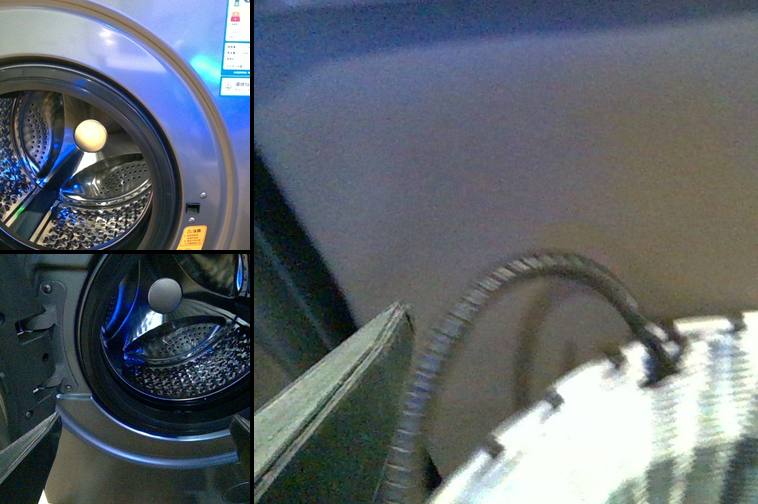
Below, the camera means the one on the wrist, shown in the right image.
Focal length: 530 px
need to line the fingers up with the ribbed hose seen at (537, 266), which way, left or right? Left
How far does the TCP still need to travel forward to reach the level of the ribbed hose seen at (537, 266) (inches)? 4.2 inches
